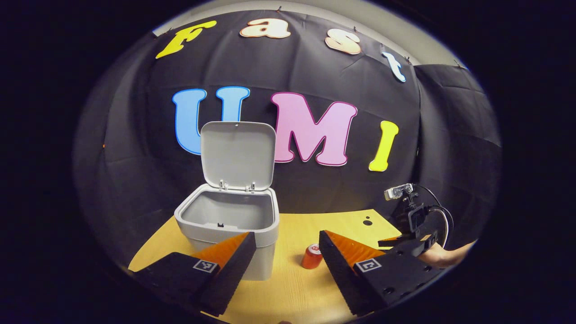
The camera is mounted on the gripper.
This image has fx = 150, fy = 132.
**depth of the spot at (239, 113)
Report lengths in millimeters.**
473

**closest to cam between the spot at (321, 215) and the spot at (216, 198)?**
spot at (216, 198)

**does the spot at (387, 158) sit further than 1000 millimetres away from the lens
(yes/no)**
no

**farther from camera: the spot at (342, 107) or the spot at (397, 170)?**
spot at (397, 170)

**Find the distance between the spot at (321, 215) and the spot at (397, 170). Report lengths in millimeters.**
563

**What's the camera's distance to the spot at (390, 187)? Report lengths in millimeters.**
745

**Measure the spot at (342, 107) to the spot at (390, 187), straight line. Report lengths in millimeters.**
656

